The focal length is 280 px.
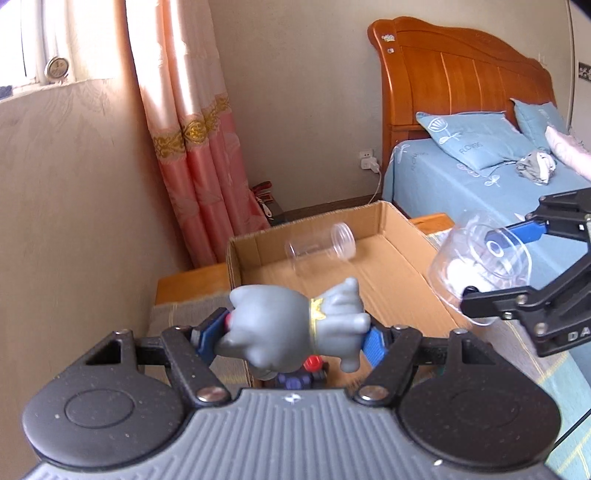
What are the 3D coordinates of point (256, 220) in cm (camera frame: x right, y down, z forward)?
(-14.1, -11.0, 108.2)

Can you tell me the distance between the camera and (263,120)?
3.784ft

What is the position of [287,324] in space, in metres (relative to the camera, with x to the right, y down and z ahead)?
(-0.002, 0.033, 0.117)

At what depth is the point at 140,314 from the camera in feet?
1.219

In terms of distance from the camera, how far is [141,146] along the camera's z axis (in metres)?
0.505

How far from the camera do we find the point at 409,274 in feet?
1.207

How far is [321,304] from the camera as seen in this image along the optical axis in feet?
0.419

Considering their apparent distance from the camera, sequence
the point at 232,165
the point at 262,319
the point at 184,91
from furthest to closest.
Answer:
the point at 232,165 > the point at 184,91 > the point at 262,319

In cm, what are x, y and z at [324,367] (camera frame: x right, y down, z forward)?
(3.3, 12.2, 26.3)

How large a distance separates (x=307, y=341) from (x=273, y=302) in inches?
0.92

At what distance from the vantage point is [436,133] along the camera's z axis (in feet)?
3.371

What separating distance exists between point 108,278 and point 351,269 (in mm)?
341

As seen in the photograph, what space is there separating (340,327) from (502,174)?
3.740ft

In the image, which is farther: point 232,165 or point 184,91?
point 232,165

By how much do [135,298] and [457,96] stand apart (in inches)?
60.91

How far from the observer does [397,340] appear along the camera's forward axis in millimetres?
89

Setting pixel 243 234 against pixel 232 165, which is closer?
pixel 243 234

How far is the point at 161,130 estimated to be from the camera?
472 mm

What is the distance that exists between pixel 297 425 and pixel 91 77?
0.500 metres

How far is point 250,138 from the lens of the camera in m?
1.192

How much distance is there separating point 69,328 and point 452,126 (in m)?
1.396

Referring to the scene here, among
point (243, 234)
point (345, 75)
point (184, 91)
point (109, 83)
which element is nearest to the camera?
point (109, 83)

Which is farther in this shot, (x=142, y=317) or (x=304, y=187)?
(x=304, y=187)
